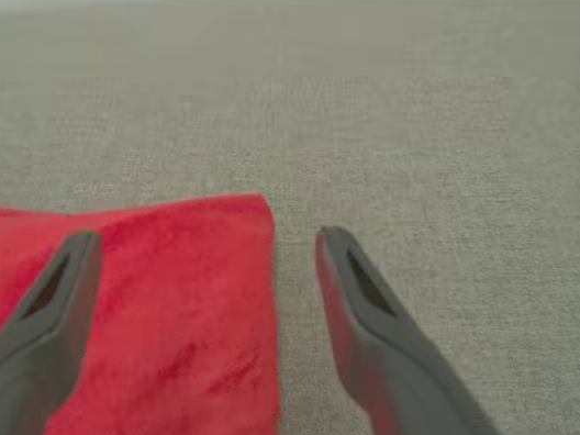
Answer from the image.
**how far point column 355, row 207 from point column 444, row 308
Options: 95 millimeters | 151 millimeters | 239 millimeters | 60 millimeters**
60 millimeters

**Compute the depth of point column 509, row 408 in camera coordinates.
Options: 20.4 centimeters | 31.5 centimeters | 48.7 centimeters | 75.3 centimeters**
20.4 centimeters

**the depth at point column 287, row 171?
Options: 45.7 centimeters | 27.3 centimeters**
27.3 centimeters

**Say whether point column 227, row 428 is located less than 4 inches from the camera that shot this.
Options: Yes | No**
No

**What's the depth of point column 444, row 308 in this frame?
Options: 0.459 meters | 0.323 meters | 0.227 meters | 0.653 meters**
0.227 meters

